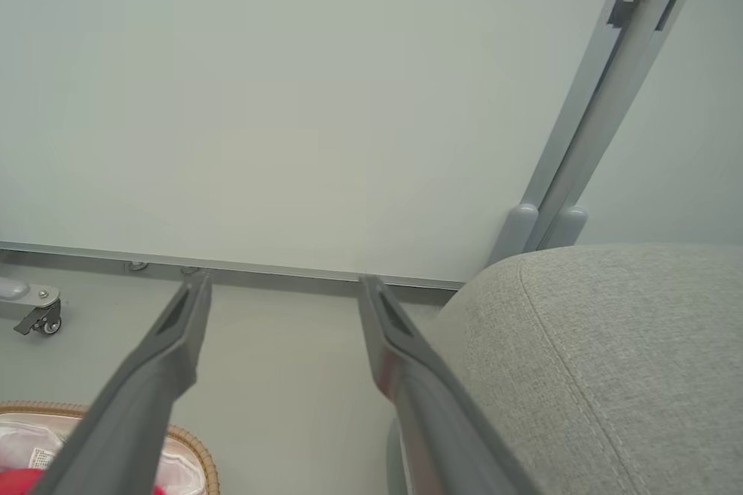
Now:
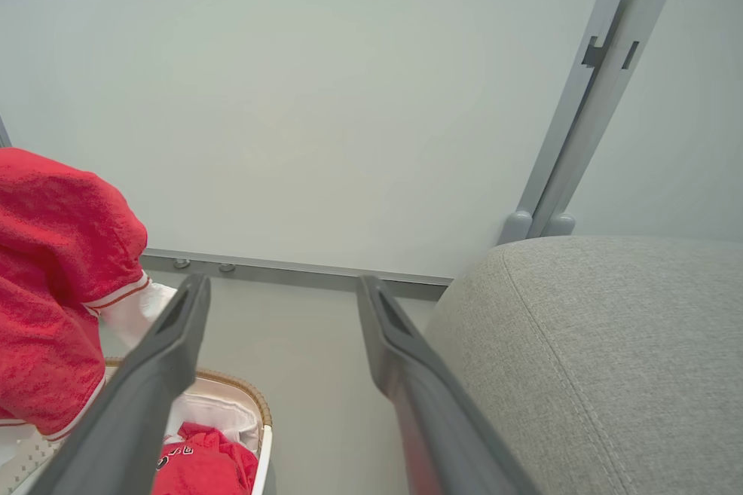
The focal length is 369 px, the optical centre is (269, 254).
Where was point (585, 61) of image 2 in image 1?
[611, 20]
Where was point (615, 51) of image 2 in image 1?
[647, 8]
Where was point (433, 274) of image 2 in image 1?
[424, 276]
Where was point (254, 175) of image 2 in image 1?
[211, 163]
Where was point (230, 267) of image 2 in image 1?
[194, 269]
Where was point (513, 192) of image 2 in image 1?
[517, 183]
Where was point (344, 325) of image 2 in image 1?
[322, 337]
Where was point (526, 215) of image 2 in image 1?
[531, 208]
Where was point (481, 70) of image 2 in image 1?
[484, 31]
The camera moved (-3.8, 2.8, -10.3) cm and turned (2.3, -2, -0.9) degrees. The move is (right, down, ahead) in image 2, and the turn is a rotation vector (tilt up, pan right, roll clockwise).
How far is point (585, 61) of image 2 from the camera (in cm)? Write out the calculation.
Same point in image 1: (611, 20)
Lens distortion: too large to triangulate
Depth: about 48.3 cm
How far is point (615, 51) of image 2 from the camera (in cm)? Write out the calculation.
Same point in image 1: (647, 8)
Lens distortion: too large to triangulate
Depth: about 46.9 cm
